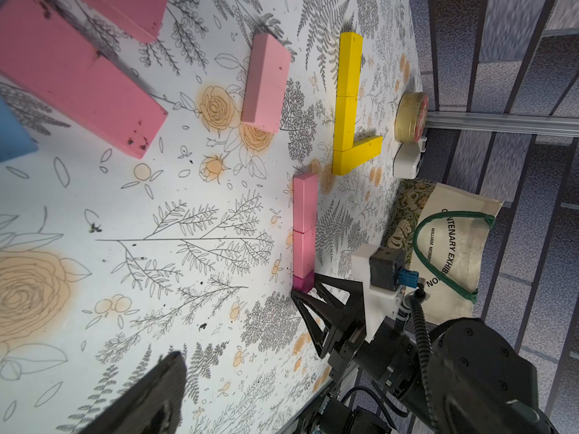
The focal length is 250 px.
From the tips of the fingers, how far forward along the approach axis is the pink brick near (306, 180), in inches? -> I'd say 8 inches.
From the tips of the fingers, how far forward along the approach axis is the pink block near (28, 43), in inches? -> I'd say 2 inches.
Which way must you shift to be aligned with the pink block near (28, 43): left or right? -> From what I can see, left.
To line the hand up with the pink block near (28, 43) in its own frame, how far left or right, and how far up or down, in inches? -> It's 4 inches left and 4 inches up in the gripper's frame.
